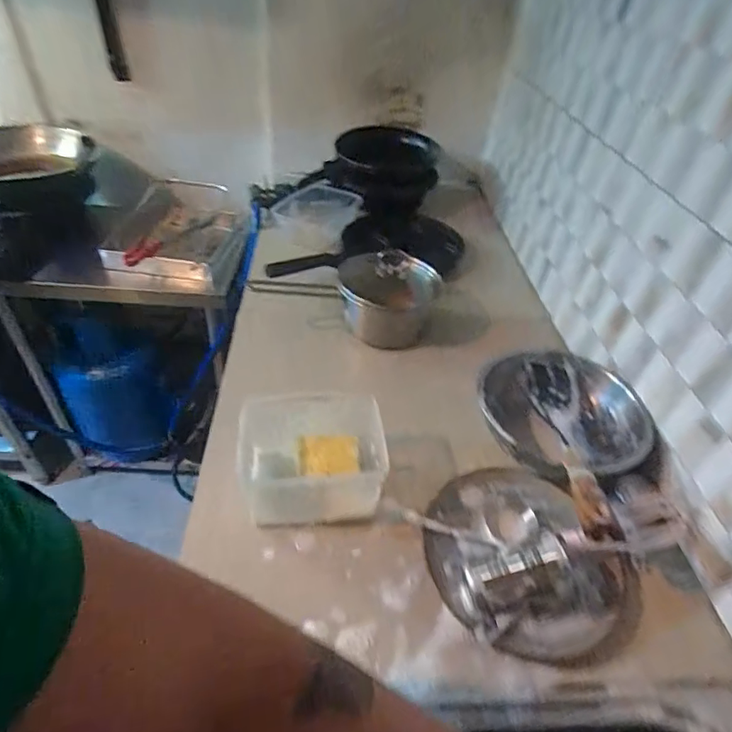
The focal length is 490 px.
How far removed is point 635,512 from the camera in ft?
1.86

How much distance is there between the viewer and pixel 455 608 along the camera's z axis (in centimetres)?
51.1

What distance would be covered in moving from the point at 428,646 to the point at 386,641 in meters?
0.04

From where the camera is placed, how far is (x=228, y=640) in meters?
0.25

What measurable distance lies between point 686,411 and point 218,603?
1.885 ft

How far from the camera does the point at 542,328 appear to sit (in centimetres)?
95.8

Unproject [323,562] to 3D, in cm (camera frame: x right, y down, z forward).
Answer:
(-4.8, 22.1, 55.0)

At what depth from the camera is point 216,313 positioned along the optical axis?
1117 millimetres

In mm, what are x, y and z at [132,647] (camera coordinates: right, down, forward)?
(-111, 134, 232)

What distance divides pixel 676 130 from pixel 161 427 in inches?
52.05

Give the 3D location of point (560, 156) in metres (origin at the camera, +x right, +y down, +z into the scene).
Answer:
(0.361, -0.388, 0.905)

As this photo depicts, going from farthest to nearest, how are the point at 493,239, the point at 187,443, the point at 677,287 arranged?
the point at 187,443, the point at 493,239, the point at 677,287

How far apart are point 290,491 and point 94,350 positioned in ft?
3.21

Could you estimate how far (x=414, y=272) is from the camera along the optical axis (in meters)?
0.80

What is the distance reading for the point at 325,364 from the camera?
88.3 centimetres

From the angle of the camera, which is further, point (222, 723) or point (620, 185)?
point (620, 185)

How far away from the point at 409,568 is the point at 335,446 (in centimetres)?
17.6

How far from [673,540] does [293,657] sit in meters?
0.48

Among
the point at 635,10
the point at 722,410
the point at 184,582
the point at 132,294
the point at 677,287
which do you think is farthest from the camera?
the point at 132,294

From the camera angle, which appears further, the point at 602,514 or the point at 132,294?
the point at 132,294

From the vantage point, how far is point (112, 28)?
1.05 meters

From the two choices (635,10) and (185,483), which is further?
(185,483)

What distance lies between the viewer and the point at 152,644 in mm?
237
